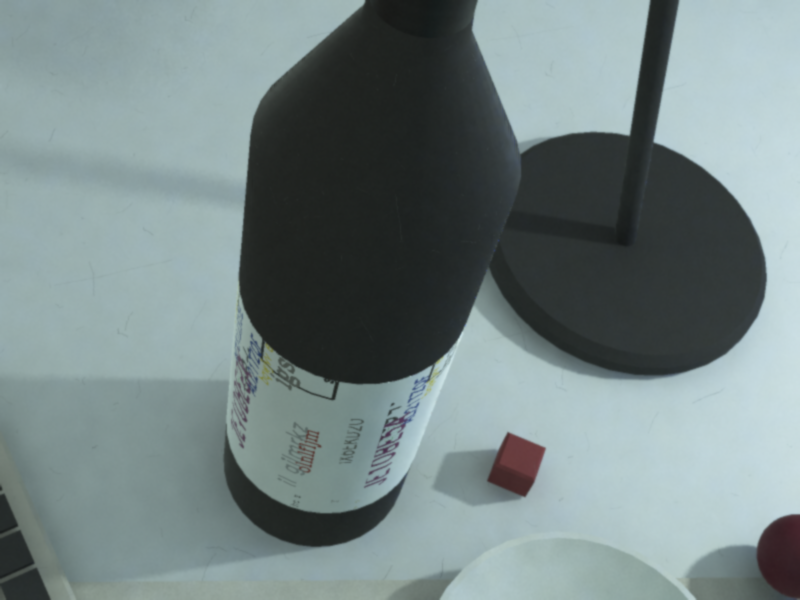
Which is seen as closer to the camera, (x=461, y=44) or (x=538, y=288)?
(x=461, y=44)

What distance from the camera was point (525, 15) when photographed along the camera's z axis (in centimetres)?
76.6

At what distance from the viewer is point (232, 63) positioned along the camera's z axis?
0.701 m

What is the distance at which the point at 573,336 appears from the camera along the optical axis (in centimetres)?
61.2

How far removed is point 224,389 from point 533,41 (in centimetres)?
32.4

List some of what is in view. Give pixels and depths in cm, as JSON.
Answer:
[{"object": "cube", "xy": [516, 464], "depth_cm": 56.0}]

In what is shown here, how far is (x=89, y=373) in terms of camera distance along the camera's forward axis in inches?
22.55

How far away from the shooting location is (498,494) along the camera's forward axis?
1.878ft

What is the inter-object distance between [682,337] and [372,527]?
0.650 ft

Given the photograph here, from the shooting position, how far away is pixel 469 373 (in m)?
0.608

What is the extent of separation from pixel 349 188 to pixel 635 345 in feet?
1.014

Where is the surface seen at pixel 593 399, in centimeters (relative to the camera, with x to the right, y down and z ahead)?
(10.1, 5.2, 61.1)

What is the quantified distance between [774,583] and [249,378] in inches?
10.75

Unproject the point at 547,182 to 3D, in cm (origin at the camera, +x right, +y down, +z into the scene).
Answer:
(8.4, -6.7, 66.5)

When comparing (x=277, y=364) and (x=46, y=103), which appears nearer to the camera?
(x=277, y=364)

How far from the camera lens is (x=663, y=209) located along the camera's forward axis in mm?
668

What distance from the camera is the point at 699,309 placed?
63.3cm

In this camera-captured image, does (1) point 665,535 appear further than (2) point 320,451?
Yes
